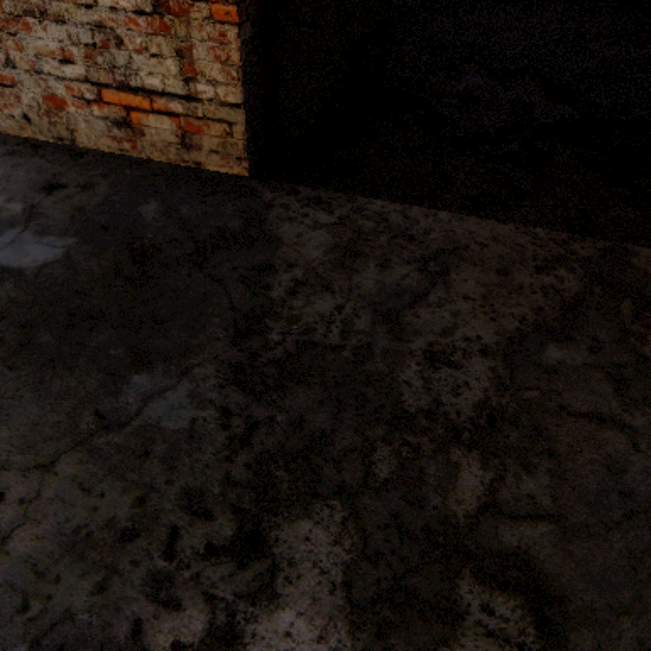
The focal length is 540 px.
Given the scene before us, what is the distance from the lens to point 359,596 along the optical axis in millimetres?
1426

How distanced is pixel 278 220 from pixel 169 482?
155 cm

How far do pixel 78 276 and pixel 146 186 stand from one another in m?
0.83

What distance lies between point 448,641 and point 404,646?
0.37 feet

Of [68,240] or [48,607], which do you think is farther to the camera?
[68,240]

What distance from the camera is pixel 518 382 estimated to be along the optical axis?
6.58ft

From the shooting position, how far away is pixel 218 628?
1.36 m

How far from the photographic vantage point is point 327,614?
139 centimetres

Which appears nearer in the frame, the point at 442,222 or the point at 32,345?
the point at 32,345

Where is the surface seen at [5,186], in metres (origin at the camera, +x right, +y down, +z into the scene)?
(-1.74, -0.75, 2.98)

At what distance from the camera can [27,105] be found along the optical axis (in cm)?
329

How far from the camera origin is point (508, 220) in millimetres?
2869

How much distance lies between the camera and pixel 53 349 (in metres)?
2.07

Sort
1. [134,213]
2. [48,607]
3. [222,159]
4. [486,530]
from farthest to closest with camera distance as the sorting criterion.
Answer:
[222,159] → [134,213] → [486,530] → [48,607]

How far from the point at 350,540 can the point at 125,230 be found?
190cm

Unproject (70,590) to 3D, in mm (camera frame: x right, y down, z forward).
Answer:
(-666, 695, 1419)

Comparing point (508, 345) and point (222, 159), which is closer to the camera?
point (508, 345)

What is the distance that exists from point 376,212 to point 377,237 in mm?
246

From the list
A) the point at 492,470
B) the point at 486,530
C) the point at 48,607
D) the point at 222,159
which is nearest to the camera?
the point at 48,607

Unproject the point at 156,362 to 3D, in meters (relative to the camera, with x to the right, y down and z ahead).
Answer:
(-0.63, 0.14, 2.03)

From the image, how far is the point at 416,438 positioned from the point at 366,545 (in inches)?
16.4

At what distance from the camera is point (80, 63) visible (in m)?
3.00

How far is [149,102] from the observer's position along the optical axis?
303cm
